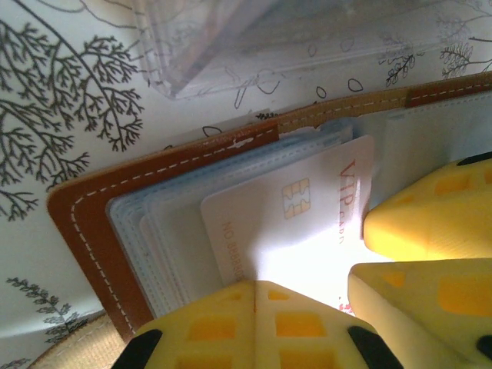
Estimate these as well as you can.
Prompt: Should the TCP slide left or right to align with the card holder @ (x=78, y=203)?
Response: left

